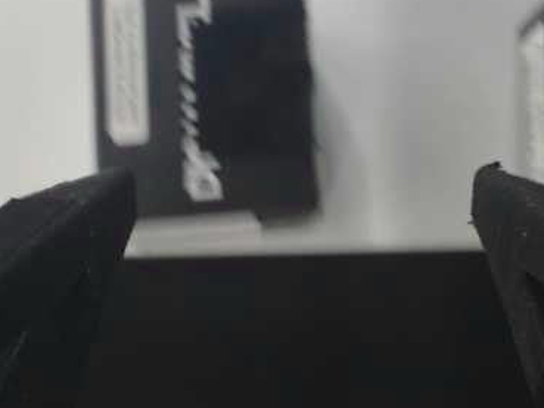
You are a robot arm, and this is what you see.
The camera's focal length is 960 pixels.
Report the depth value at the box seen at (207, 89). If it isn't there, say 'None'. 20.8 centimeters.
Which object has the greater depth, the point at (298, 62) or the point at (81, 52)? The point at (81, 52).
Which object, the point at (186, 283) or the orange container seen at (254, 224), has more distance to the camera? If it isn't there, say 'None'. None
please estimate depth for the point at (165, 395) 25.6 centimeters.
